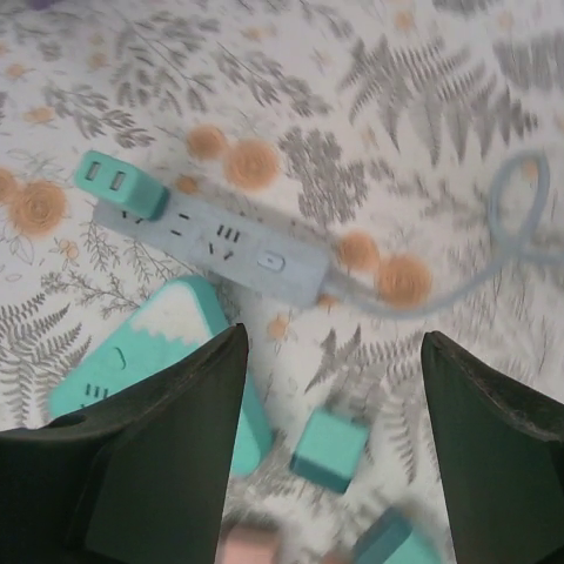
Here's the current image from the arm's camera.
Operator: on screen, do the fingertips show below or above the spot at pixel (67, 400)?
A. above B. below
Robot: A
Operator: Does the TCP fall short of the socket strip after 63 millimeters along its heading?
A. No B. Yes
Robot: B
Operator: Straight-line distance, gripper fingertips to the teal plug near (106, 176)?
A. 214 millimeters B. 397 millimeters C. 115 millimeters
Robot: A
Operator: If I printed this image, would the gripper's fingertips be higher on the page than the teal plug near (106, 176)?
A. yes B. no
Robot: B
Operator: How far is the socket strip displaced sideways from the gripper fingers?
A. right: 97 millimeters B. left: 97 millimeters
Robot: B
